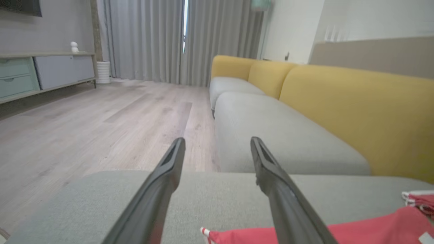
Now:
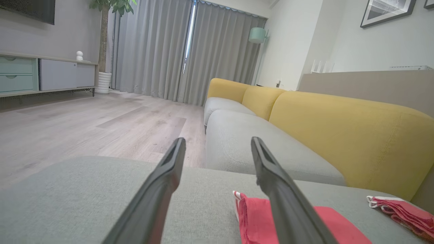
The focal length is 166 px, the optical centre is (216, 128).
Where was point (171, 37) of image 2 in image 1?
[166, 14]
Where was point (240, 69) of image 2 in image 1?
[244, 42]
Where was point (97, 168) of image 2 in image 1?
[110, 192]
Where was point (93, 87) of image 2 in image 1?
[93, 79]
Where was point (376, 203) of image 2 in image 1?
[414, 202]
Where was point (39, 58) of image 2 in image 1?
[33, 56]
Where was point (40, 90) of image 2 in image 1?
[41, 89]
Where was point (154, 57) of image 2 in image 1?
[151, 38]
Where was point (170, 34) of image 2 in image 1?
[165, 11]
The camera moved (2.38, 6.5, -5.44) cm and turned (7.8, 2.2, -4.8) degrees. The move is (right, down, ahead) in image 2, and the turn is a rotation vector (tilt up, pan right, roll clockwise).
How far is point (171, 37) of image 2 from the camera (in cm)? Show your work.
Match in image 1: (166, 14)
Lens distortion: small
Without the rotation = (166, 14) rotated by (-7.8, -2.2, 4.8) degrees = (171, 40)
Parallax in y = 40 - 37 = 3 px, too small to triangulate
Estimated depth ≈ 330.4 cm
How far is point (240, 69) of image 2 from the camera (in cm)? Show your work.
Match in image 1: (244, 42)
Lens distortion: small
Without the rotation = (244, 42) rotated by (-7.8, -2.2, 4.8) degrees = (242, 71)
Parallax in x = 242 - 240 = 2 px, too small to triangulate
Estimated depth ≈ 358.5 cm
